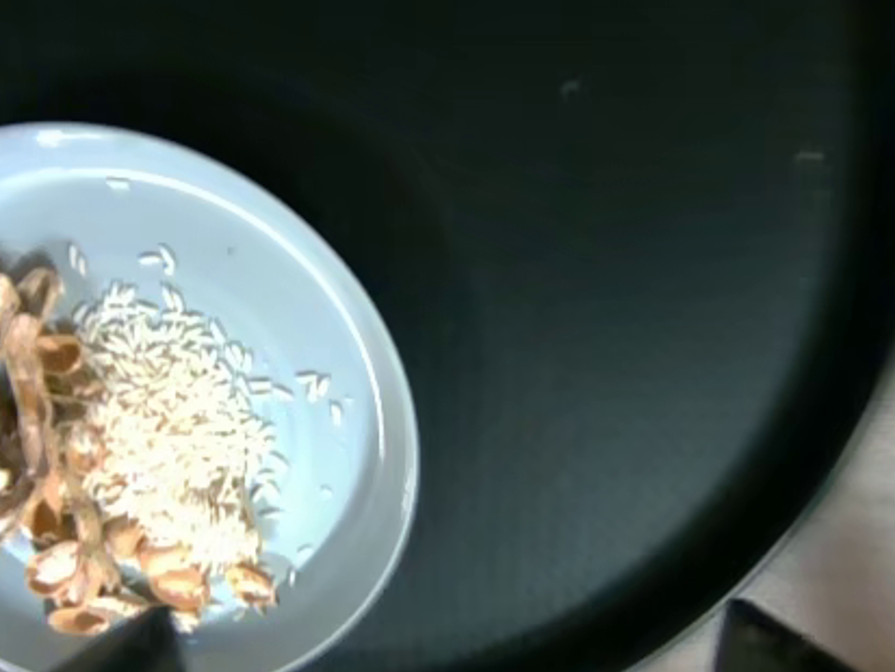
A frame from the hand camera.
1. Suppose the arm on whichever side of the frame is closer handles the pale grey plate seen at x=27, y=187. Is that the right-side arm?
no
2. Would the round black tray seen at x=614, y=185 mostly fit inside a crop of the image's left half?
no
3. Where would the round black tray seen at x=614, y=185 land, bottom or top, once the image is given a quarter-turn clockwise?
bottom
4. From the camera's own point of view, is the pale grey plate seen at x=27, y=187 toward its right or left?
left
